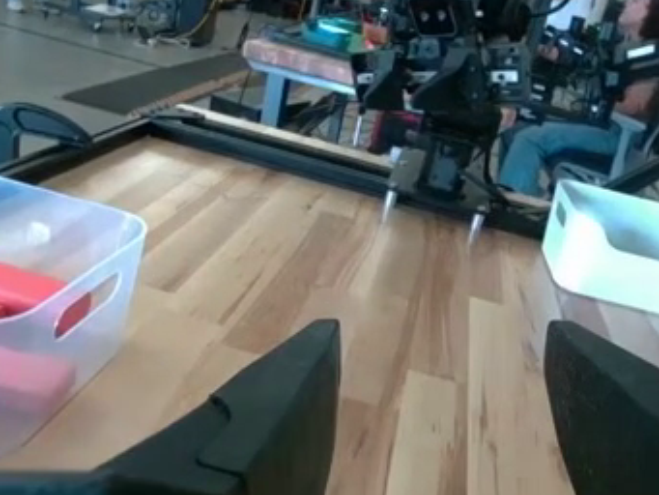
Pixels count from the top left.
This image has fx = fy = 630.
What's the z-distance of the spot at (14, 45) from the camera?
491.3 cm
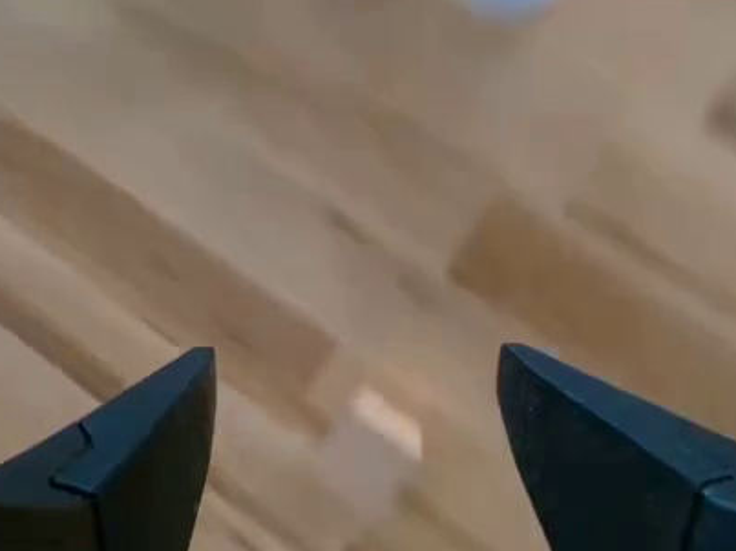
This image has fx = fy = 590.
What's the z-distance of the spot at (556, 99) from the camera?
22.6 cm
